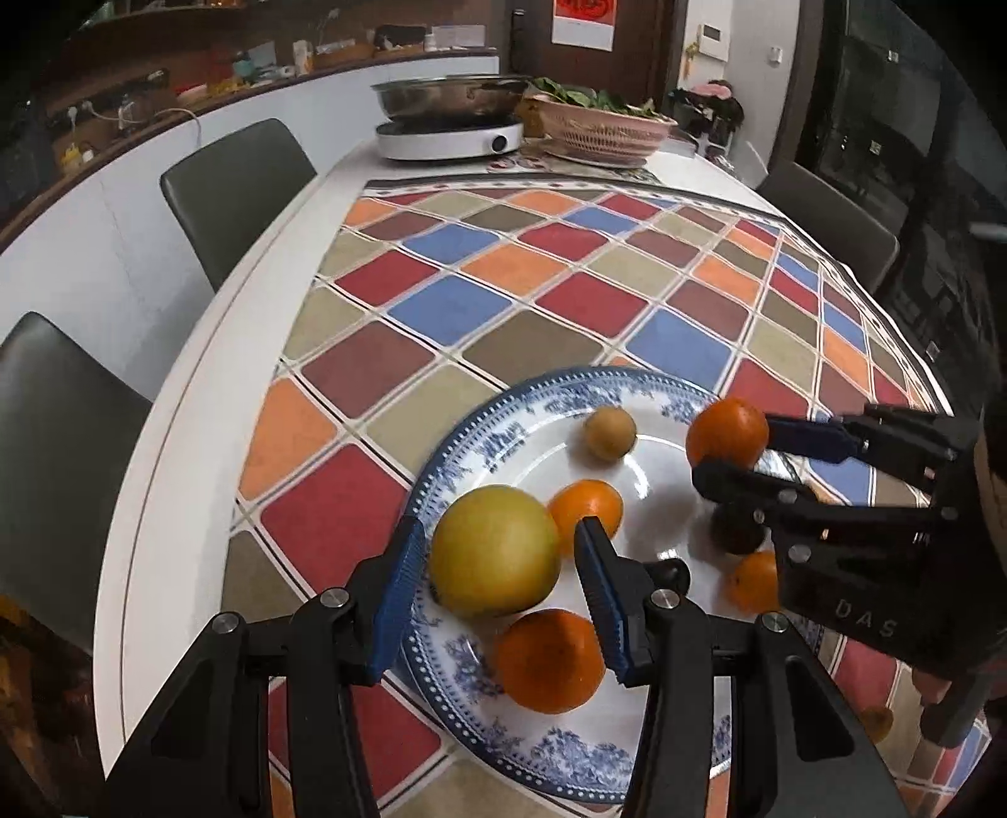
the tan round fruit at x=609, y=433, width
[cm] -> Approximately 2.6 cm.
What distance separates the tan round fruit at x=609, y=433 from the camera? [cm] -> Approximately 17.9 cm.
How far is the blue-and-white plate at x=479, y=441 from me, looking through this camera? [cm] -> Approximately 18.8 cm.
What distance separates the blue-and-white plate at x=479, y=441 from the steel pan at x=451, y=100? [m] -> Approximately 0.533 m.
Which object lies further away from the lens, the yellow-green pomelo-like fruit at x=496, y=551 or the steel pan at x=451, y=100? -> The steel pan.
